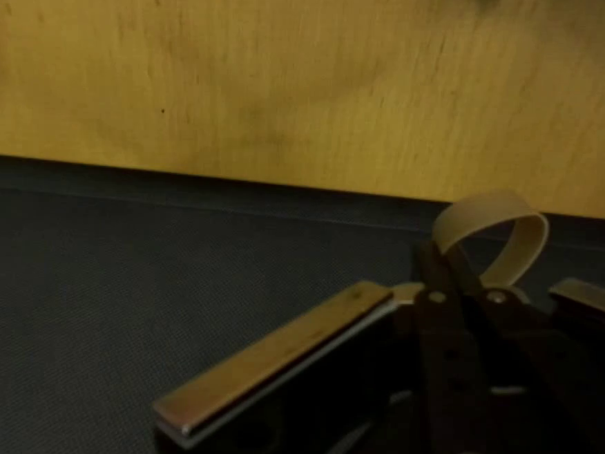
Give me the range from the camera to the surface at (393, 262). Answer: approx. 33.4cm
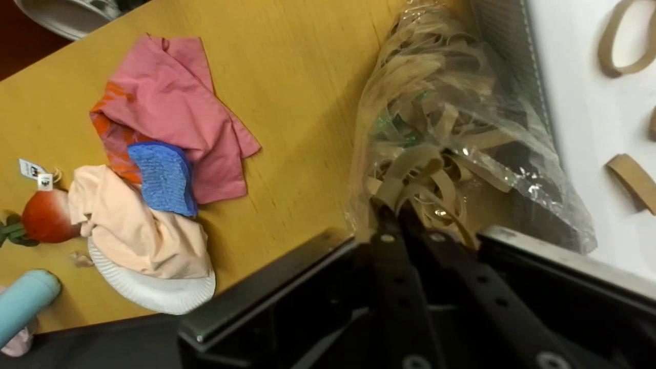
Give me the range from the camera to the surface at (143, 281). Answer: approx. 66.0cm
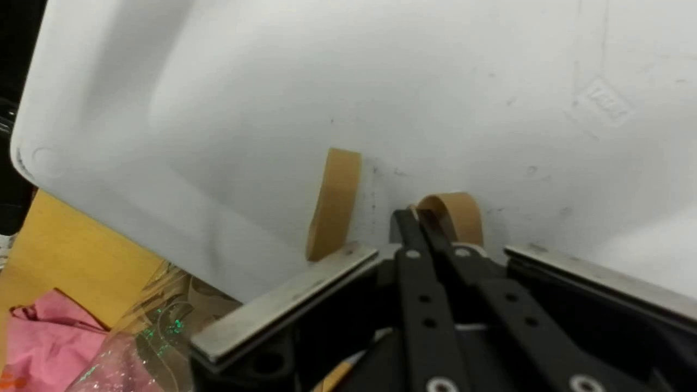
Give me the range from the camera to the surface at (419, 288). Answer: approx. 10.0cm
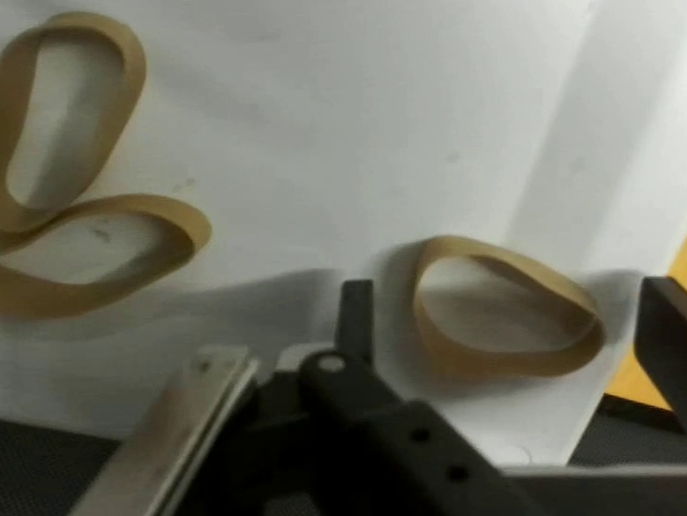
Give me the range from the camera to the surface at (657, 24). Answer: approx. 14.5cm
